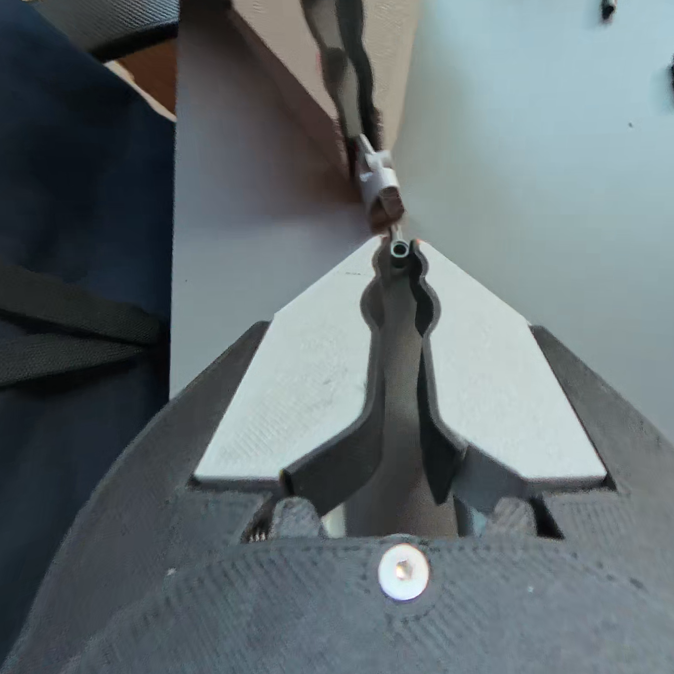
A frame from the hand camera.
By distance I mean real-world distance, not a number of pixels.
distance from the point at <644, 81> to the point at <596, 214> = 5 cm.
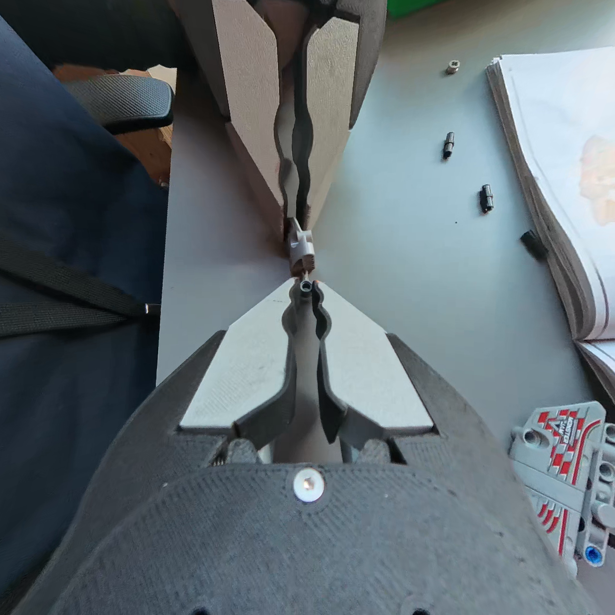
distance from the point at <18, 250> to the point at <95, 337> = 6 cm.
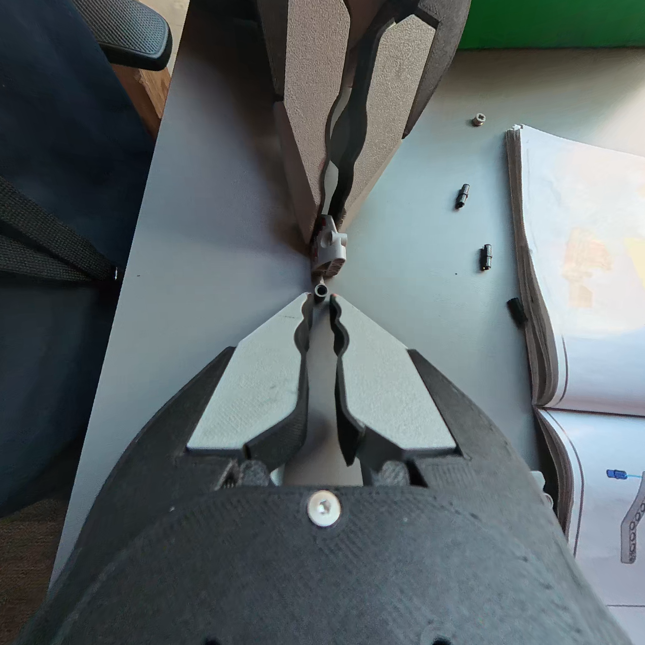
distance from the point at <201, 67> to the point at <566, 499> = 33 cm.
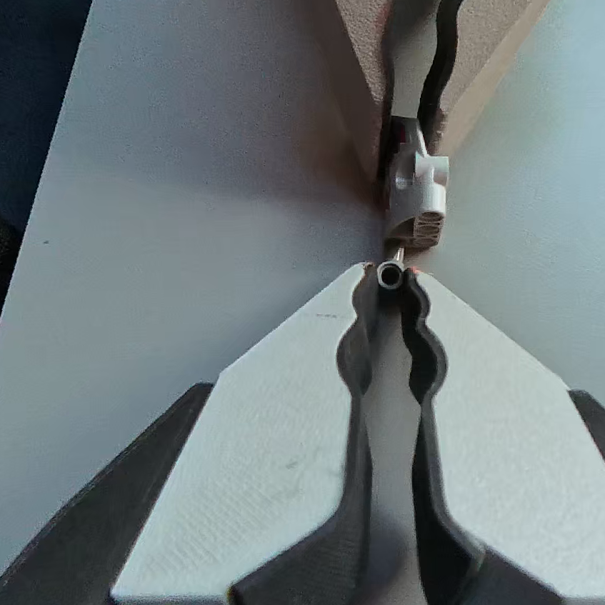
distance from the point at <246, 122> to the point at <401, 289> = 7 cm.
